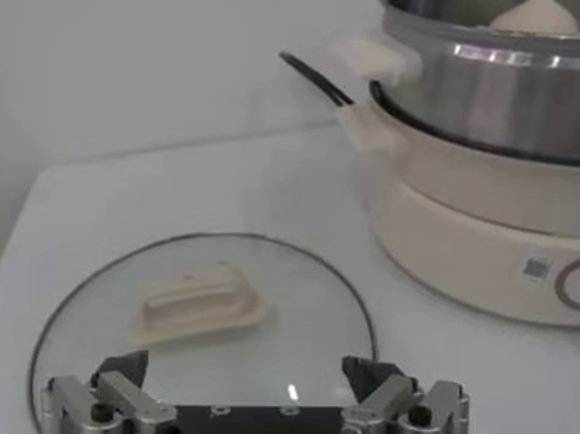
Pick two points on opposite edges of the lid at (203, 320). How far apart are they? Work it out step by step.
Real size ~ 27.5 cm
Edges: (50, 320), (369, 320)
Apparent size = 369 - 50 = 319 px
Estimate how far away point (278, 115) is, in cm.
67.2
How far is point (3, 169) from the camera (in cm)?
66.6
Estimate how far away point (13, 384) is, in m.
0.383
